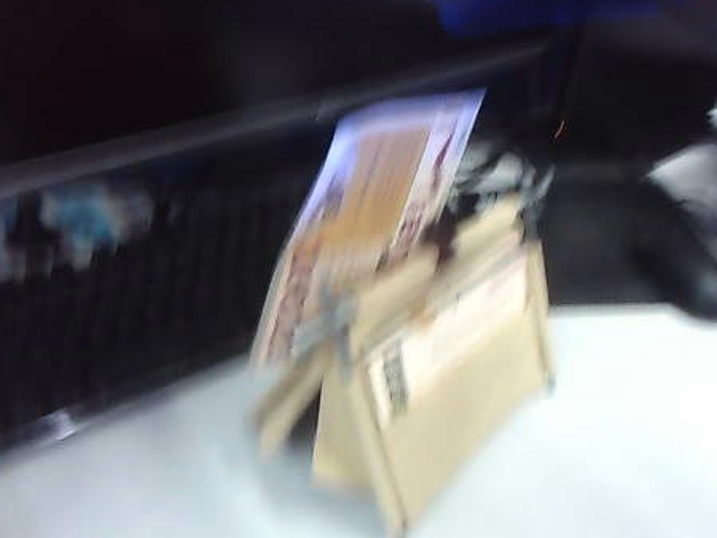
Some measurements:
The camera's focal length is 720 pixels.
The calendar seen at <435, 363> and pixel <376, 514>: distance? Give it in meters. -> 0.105 meters
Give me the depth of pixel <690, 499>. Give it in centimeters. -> 47.9 centimeters
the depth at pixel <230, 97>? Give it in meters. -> 0.519 meters
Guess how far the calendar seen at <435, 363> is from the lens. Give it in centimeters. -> 42.4 centimeters
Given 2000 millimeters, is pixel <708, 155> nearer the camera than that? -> yes
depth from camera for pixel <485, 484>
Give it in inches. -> 18.6 inches
